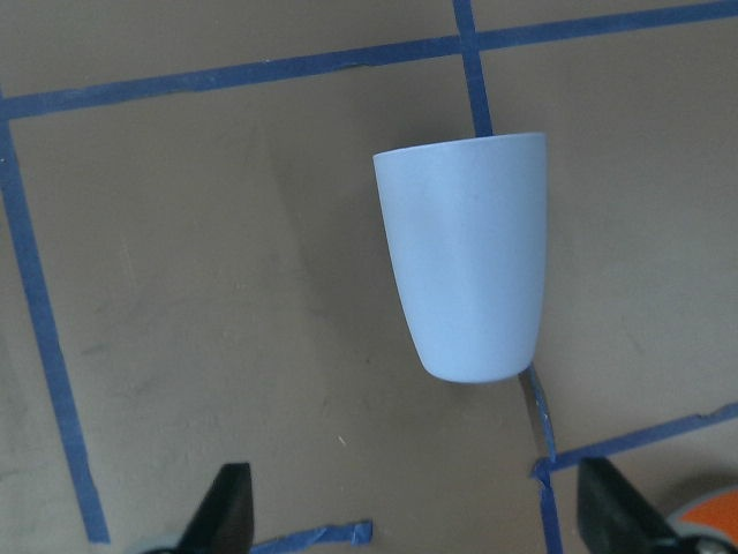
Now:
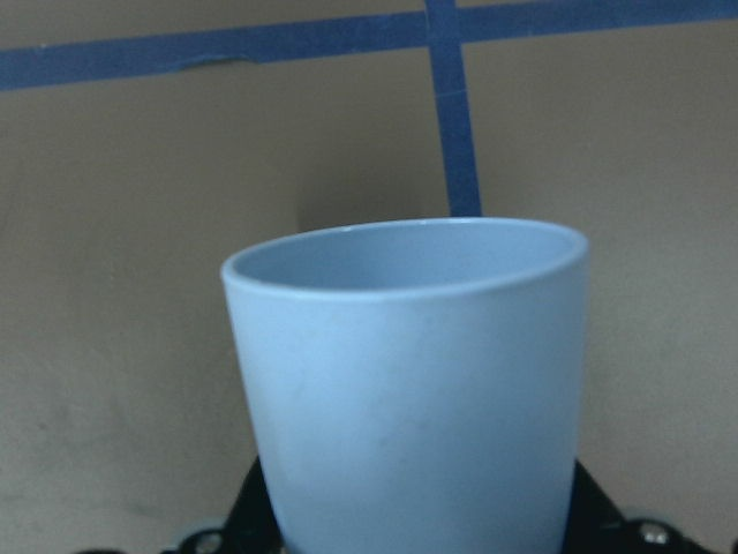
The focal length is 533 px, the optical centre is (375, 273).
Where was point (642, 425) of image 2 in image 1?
[595, 269]
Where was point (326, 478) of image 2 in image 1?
[435, 243]
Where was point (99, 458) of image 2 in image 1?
[294, 282]
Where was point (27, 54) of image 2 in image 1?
[258, 65]
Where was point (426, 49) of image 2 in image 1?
[460, 54]
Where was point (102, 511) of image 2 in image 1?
[295, 312]
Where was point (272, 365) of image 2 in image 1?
[407, 196]
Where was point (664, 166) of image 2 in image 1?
[598, 115]
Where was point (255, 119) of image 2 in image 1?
[372, 95]
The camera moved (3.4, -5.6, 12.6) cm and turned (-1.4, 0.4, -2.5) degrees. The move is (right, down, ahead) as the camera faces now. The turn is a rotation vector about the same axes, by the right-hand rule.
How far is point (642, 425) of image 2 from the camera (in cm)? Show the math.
In image 1: (595, 269)
Lens distortion: small
Without the rotation = (595, 269) rotated by (1.4, -0.4, 2.5) degrees = (591, 266)
Shift in y = 266 - 425 = -159 px
Pixels from centre = 266 - 273 = -7 px
Depth = (focal length × move down - pixels from centre × move ahead) / shift = (533 × (-5.6) - (-7) × 12.6) / (-159) = (-2984.8 - (-88.2)) / (-159) = -2896.6 / (-159) = 18.2 cm
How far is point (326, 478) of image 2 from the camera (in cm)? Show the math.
In image 1: (435, 243)
Lens distortion: small
Without the rotation = (435, 243) rotated by (1.4, -0.4, 2.5) degrees = (433, 233)
Shift in y = 233 - 478 = -245 px
Pixels from centre = 233 - 273 = -40 px
Depth = (focal length × move down - pixels from centre × move ahead) / shift = (533 × (-5.6) - (-40) × 12.6) / (-245) = (-2984.8 - (-504)) / (-245) = -2480.8 / (-245) = 10.1 cm
